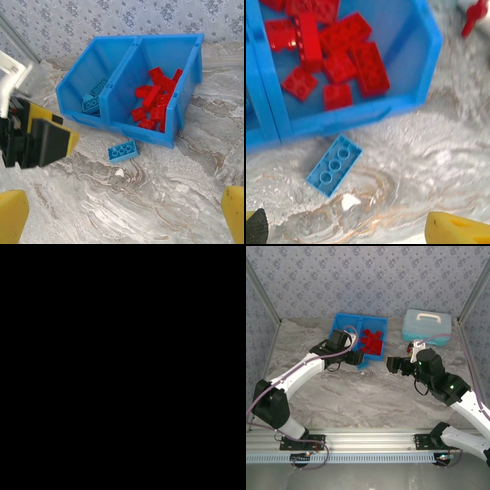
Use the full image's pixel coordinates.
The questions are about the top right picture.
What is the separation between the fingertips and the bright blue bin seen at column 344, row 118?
13.7 centimeters
